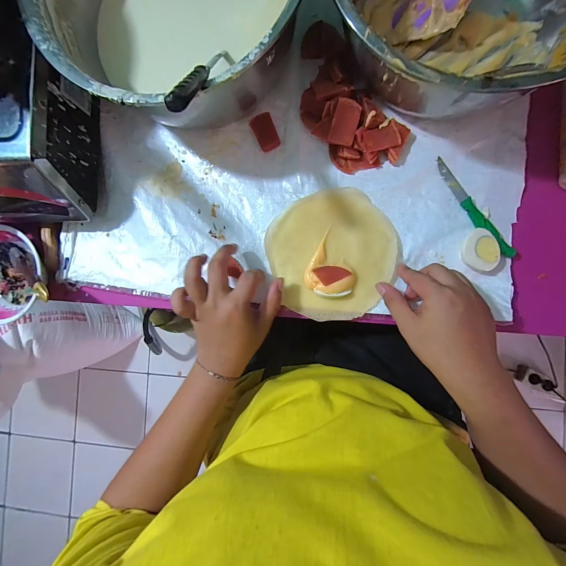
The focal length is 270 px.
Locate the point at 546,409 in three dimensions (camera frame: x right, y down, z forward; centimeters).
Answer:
(90.7, 43.7, 92.3)

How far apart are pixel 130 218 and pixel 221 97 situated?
20.6 cm

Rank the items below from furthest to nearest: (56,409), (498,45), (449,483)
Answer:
1. (56,409)
2. (498,45)
3. (449,483)

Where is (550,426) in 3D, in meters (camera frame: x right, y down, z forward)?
(0.932, 0.502, 0.935)

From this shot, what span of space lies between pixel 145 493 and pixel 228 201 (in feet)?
1.22

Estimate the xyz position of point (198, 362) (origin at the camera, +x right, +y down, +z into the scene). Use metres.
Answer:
(-0.105, 0.098, 0.333)

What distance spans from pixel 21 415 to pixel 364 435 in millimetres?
1566

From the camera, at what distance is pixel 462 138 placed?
0.34 m

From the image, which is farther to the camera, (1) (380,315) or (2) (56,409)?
(2) (56,409)

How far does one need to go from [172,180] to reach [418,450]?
43.9 centimetres

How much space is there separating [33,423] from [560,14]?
1901mm

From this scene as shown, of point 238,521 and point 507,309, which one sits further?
point 507,309

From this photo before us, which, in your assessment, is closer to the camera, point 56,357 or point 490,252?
point 490,252

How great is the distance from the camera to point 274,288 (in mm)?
337

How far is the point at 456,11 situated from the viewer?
312 millimetres

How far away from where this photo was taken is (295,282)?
367 millimetres

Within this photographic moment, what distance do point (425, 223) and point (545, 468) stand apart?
279 mm

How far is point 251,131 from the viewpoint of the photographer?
1.228 ft

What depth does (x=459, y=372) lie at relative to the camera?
262 millimetres

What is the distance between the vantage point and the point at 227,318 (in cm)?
30.6

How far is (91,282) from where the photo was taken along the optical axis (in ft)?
1.25

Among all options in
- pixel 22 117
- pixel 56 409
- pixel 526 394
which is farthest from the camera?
pixel 56 409

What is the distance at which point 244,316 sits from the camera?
0.31m
